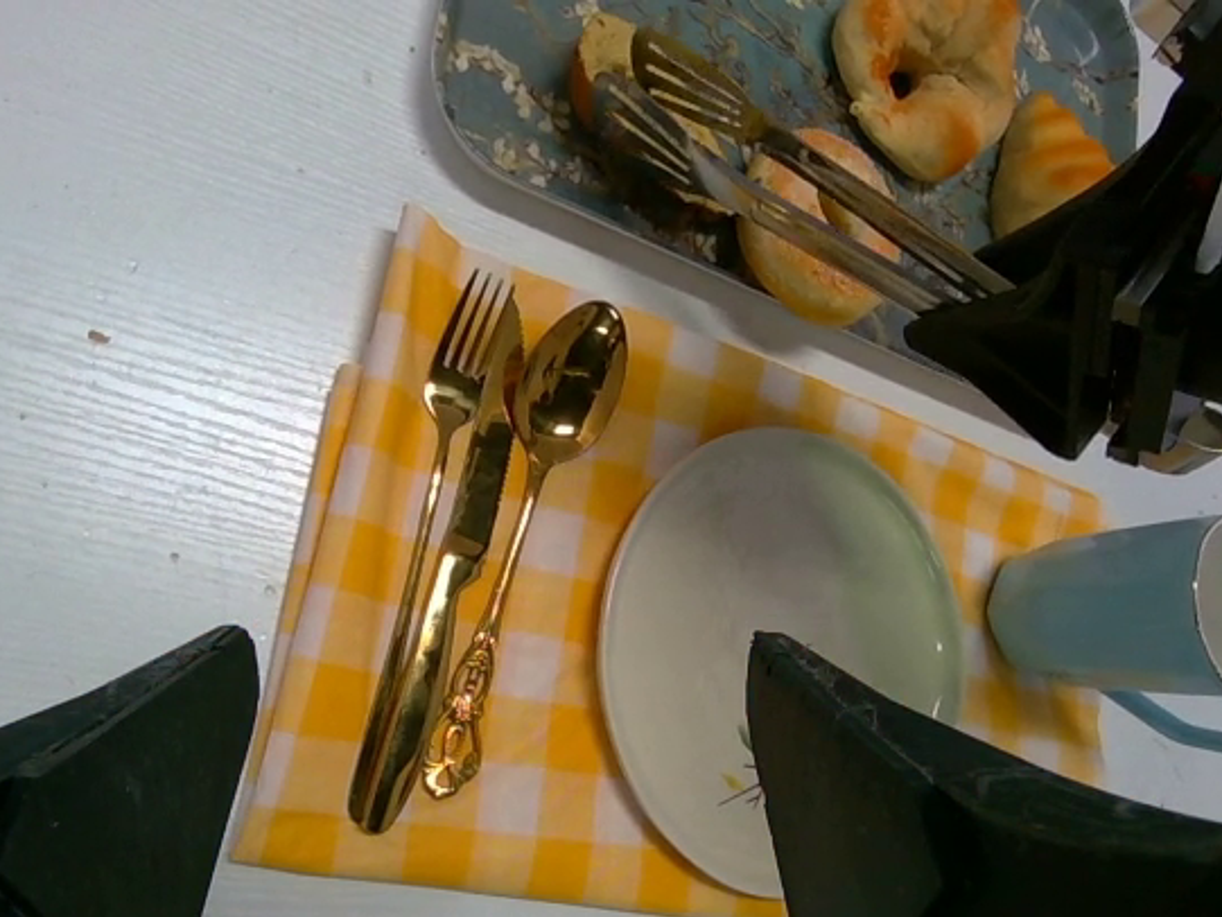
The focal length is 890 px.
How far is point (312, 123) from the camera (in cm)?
34.2
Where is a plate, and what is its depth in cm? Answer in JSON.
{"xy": [775, 531], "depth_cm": 41.0}
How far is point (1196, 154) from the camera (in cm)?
22.6
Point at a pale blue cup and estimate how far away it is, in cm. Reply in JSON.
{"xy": [1157, 608], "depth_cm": 38.7}
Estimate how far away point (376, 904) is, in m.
0.326
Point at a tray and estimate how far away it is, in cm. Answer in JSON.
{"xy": [504, 50], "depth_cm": 37.6}
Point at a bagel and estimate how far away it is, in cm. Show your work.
Position in the image: (924, 66)
Opposite edges: (848, 91), (1015, 91)
Size in pixels = 1015 − 848 = 167 px
Physical size ≈ 9.0 cm
Depth = focal length × physical size ÷ size in pixels = 890 × 9.0 ÷ 167 = 48.0 cm
